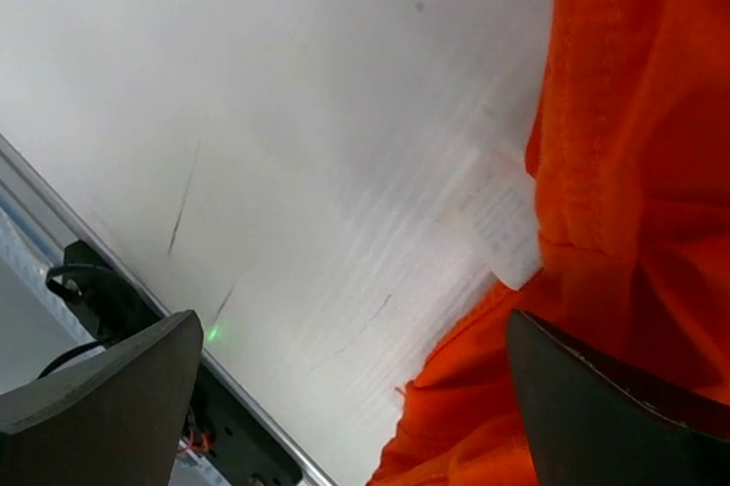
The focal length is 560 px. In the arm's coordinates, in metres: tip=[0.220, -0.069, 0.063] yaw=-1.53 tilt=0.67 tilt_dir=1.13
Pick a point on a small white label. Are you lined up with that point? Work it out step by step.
Small white label: pixel (501, 208)
Spot straight below the gripper: (444, 235)
Offset right in the image ≈ 0.018 m
Offset up in the image ≈ 0.016 m
Image right, in the arm's axes = (cos(yaw), sin(yaw)) = (cos(-1.53), sin(-1.53)) = (0.041, -0.999)
Image up, in the arm's axes = (-sin(yaw), cos(yaw)) = (0.999, 0.041)
Move = offset right × image right + offset up × image up = 0.018 × (0.041, -0.999) + 0.016 × (0.999, 0.041) = (0.017, -0.017) m
Goal = tip + move = (0.220, -0.069) + (0.017, -0.017) = (0.237, -0.086) m
Length of the move = √(0.017² + (-0.017)²) = 0.024 m
Lined up (within 0.02 m)? 0.024 ≥ 0.02, so no
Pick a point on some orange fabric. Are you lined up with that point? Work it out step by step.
Orange fabric: pixel (670, 162)
Spot straight below the gripper: (444, 235)
Offset right in the image ≈ 0.058 m
Offset up in the image ≈ 0.047 m
Image right, in the arm's axes = (cos(yaw), sin(yaw)) = (cos(-1.53), sin(-1.53)) = (0.041, -0.999)
Image up, in the arm's axes = (-sin(yaw), cos(yaw)) = (0.999, 0.041)
Move = offset right × image right + offset up × image up = 0.058 × (0.041, -0.999) + 0.047 × (0.999, 0.041) = (0.049, -0.056) m
Goal = tip + move = (0.220, -0.069) + (0.049, -0.056) = (0.269, -0.125) m
Length of the move = √(0.049² + (-0.056)²) = 0.074 m
Lined up (within 0.02 m)? 0.074 ≥ 0.02, so no
